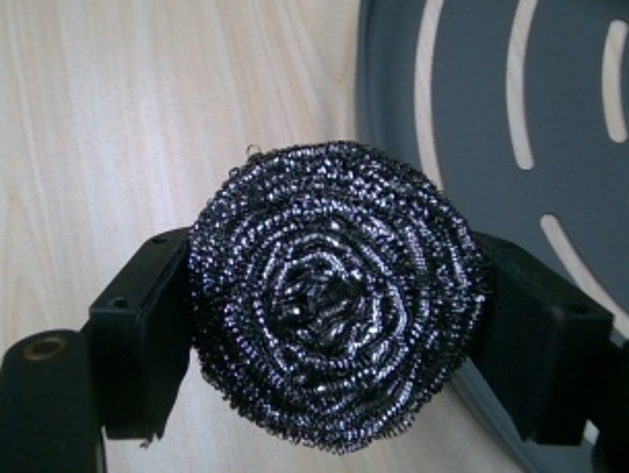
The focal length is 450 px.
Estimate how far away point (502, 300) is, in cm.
7.7
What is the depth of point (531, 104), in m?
0.198
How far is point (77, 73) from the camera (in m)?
0.225
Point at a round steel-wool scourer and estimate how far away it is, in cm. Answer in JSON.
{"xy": [339, 265], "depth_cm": 6.7}
